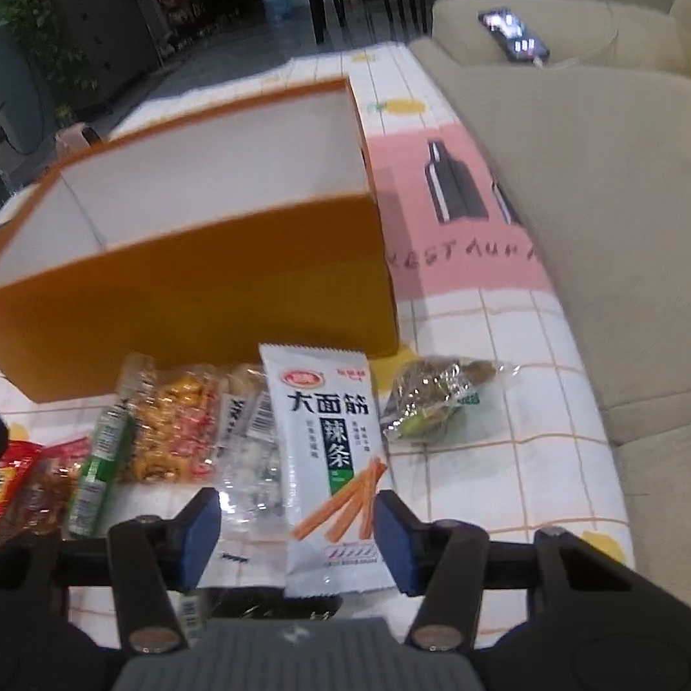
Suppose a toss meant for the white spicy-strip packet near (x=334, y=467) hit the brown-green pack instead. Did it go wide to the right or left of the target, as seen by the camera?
right

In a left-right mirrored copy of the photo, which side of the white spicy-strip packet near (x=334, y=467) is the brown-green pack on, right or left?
left

